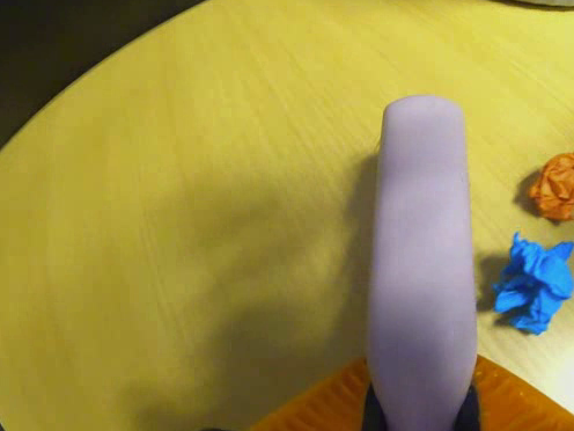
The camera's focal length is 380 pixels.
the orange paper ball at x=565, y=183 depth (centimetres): 13.1
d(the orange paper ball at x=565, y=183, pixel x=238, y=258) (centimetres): 16.3
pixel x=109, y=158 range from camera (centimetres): 25.2
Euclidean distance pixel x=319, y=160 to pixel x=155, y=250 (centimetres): 11.0
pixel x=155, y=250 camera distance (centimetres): 20.5
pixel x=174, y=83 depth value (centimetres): 26.1
